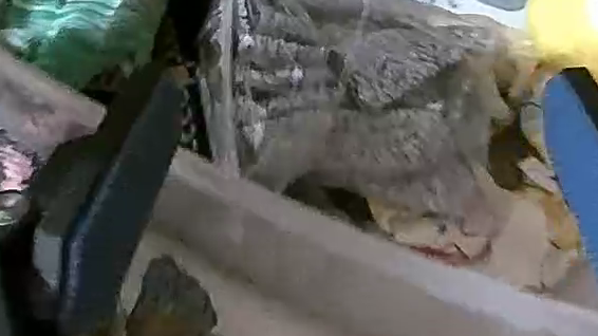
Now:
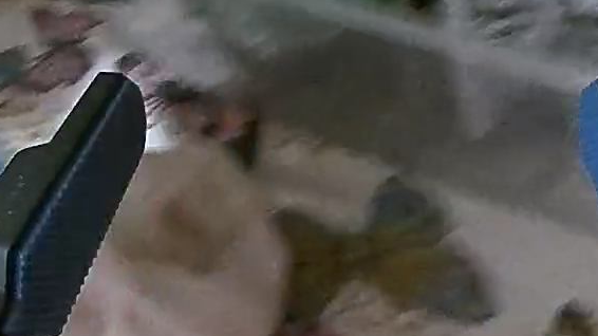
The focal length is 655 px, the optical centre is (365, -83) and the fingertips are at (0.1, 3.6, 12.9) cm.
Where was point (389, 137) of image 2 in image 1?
[168, 206]
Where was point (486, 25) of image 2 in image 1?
[252, 106]
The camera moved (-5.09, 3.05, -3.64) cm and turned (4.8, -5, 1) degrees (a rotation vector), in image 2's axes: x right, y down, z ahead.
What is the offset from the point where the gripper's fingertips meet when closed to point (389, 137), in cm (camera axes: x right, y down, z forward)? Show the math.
Match in image 1: (168, 206)
Lens distortion: too large to triangulate
Depth: about 19.6 cm
Right of the camera: about 0.7 cm
Down from the camera: about 6.9 cm
Offset = (right, down, depth) - fingertips = (0.7, 6.9, 19.6) - (0.1, 3.6, 12.9) = (0.6, 3.3, 6.7) cm
If I closed now, would that point be between the fingertips? no
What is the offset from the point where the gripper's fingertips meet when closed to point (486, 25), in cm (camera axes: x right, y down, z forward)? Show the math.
Match in image 1: (252, 106)
Lens distortion: small
Without the rotation = (252, 106) rotated by (-4.8, 5, -1) degrees = (312, 166)
Disparity in x = 312 - 486 = -174 px
Pixels from centre = 312 - 365 = -53 px
Depth = (focal length * move right - pixels from centre * move ahead) / disparity = (655 * (-5.09) - (-53) * (-3.64)) / (-174) = (-3333.95 - 192.92) / (-174) = -3526.87 / (-174) = 20.3 cm
Right of the camera = (x - centre x) * depth / focal length = (486 - 365) * 20.3 / 655 = 3.8 cm
Down from the camera = (y - centre y) * depth / focal length = (25 - (-83)) * 20.3 / 655 = 3.3 cm
Offset = (right, down, depth) - fingertips = (3.8, 3.3, 20.3) - (0.1, 3.6, 12.9) = (3.7, -0.3, 7.4) cm
If I closed now, would that point be between the fingertips? no
